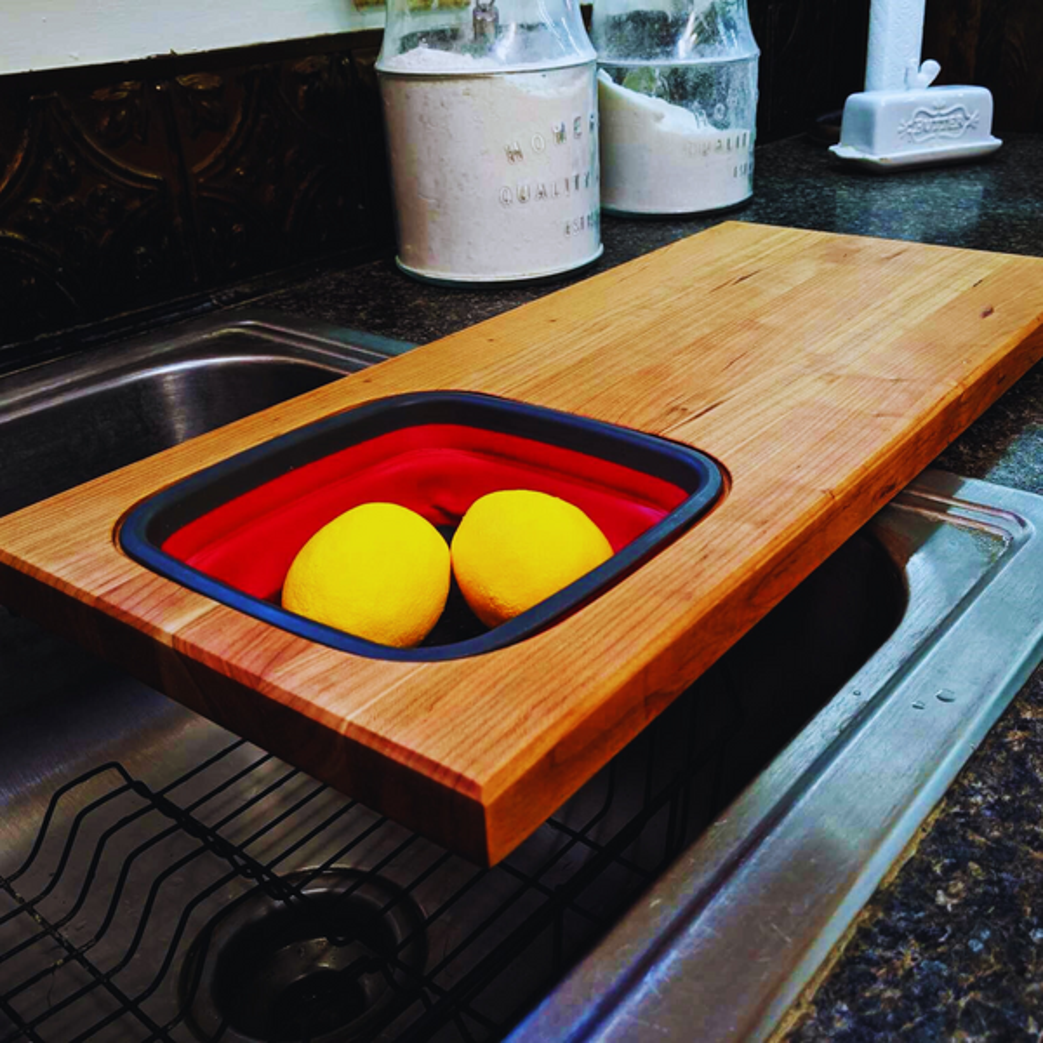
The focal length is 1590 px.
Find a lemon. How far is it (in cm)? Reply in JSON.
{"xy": [372, 576], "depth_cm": 77.3}
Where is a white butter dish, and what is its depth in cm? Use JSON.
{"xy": [916, 127], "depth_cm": 146.9}
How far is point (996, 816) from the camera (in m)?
0.71
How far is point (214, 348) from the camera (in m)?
1.12
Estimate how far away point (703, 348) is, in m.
0.93
